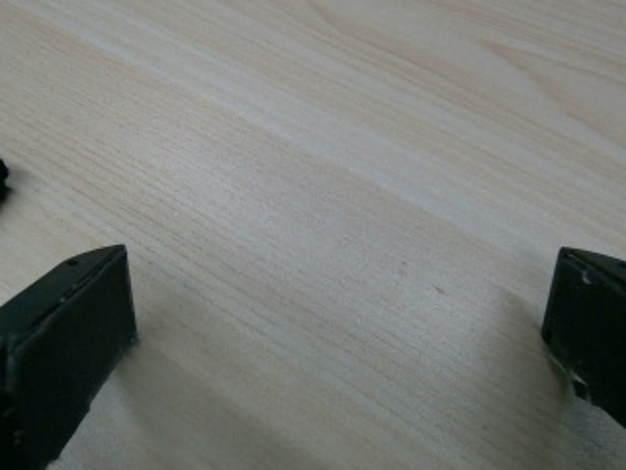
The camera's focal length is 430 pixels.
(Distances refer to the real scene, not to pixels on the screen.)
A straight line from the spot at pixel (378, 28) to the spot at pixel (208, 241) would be 4 inches long.
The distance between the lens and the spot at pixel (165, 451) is 3 inches.
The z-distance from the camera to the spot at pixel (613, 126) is 5 inches.
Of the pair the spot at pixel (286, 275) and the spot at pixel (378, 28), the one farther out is the spot at pixel (378, 28).
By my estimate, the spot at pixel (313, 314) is 4 inches from the camera.
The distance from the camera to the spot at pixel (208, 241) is 4 inches.
